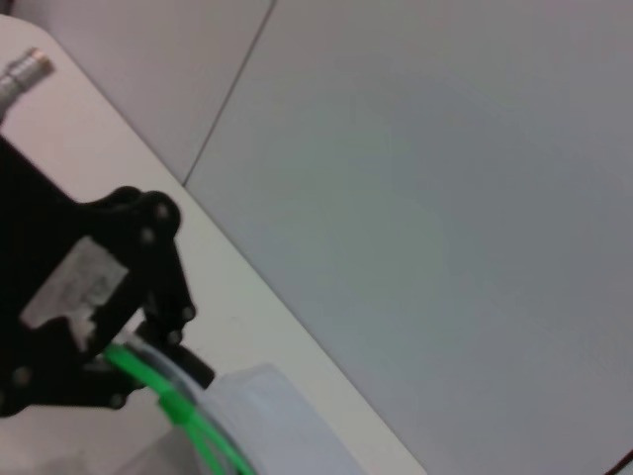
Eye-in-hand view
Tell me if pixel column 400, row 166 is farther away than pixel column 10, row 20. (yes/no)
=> no
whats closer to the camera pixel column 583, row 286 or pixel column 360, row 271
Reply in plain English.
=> Pixel column 583, row 286 is nearer the lens.
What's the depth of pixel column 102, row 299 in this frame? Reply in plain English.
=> Depth: 0.155 m.
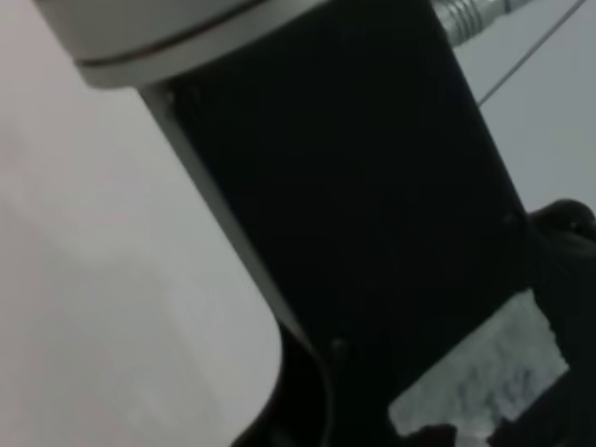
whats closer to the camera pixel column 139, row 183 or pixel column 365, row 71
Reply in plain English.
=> Pixel column 365, row 71 is nearer the lens.
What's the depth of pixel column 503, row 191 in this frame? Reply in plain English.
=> Depth: 0.129 m.
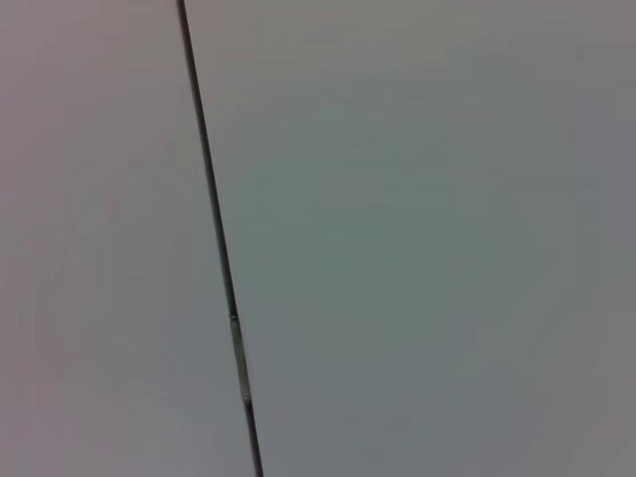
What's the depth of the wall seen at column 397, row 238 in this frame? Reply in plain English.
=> Depth: 0.286 m.
